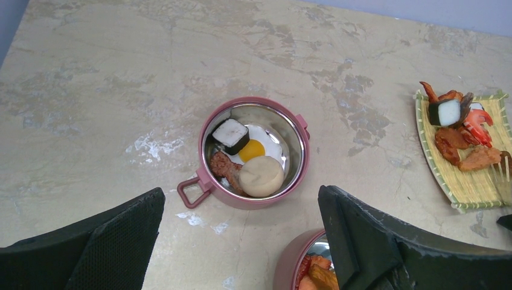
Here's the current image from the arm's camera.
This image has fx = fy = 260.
object width the food at <262, 172>: 5.6 cm
shallower of the white-and-yellow toy fried egg and the food at <262, 172>: the food
the brown chunk at <484, 156> z distance from camera: 43.8 cm
